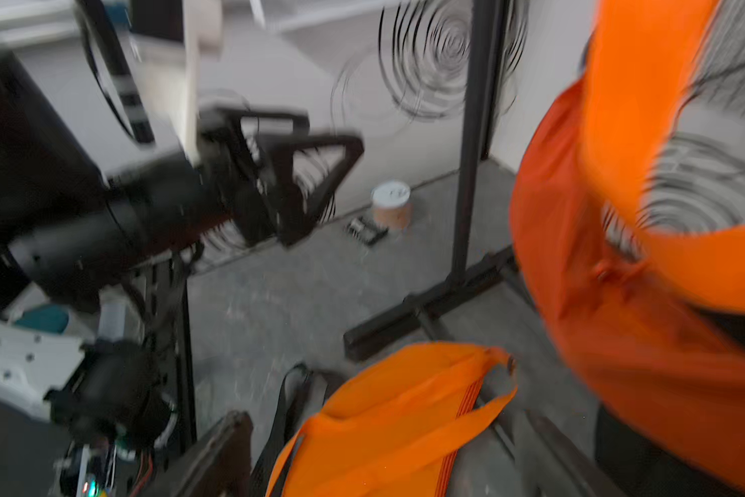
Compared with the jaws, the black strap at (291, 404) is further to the left in the image.
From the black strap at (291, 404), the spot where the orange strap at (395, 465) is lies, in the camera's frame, 13.3 centimetres to the right, 2.8 centimetres down and 7.2 centimetres back.
